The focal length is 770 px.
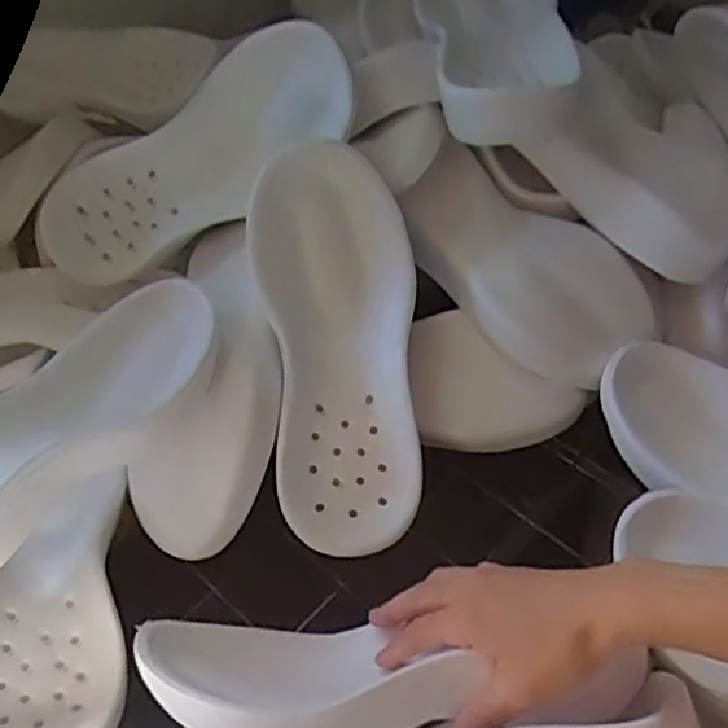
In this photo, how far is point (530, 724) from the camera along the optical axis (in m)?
0.398

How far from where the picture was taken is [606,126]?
65.0cm

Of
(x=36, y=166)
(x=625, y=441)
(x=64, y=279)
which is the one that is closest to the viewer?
(x=625, y=441)

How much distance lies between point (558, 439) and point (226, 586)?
28.7cm

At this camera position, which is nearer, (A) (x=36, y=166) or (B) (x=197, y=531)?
(B) (x=197, y=531)

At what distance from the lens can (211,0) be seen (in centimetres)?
96.8

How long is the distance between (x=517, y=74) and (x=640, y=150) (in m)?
0.120

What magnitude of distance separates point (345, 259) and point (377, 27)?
310 millimetres

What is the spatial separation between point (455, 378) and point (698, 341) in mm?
196

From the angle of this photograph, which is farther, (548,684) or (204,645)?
(204,645)

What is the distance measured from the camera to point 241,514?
22.95 inches

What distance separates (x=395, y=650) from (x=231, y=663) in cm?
10.7

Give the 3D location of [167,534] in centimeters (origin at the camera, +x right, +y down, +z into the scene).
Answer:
(-14.7, 12.7, 57.5)

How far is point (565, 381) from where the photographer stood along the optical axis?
60.4cm

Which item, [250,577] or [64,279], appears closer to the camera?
[250,577]

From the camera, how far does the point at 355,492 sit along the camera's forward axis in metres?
0.582

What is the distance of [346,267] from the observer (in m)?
0.593

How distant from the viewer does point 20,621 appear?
519 mm

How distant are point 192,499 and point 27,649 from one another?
0.477 feet

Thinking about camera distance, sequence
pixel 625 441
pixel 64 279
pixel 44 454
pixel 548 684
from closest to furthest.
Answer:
1. pixel 548 684
2. pixel 44 454
3. pixel 625 441
4. pixel 64 279

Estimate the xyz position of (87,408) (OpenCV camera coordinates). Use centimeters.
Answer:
(-18.8, 3.0, 52.5)

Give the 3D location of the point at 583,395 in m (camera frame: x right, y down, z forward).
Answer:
(0.174, 0.025, 0.611)

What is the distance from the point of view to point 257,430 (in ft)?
1.925
